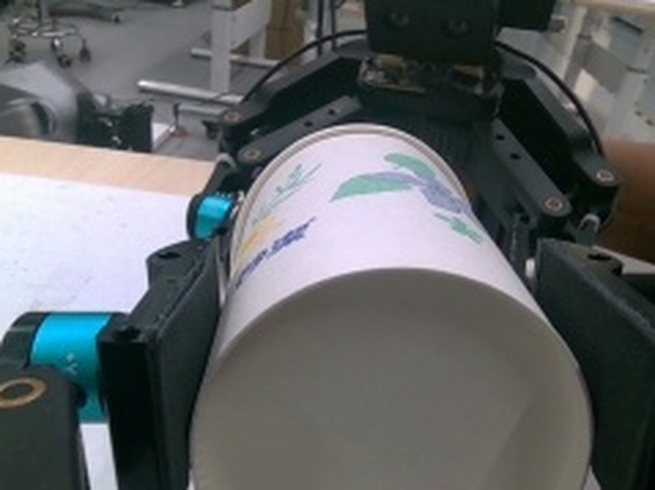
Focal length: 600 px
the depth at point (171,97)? Maybe 261.0 cm.
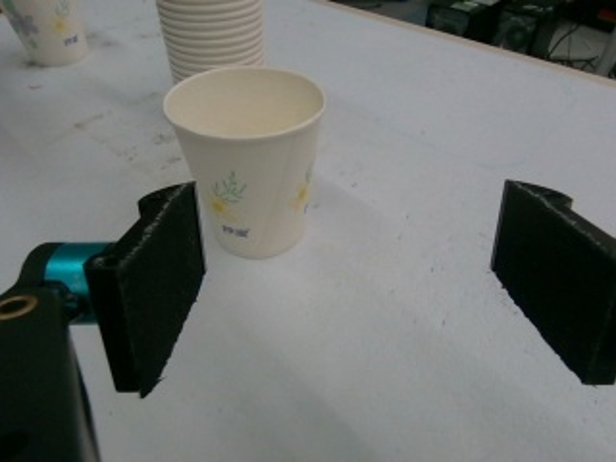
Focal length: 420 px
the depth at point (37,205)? Maybe 26.0 cm.
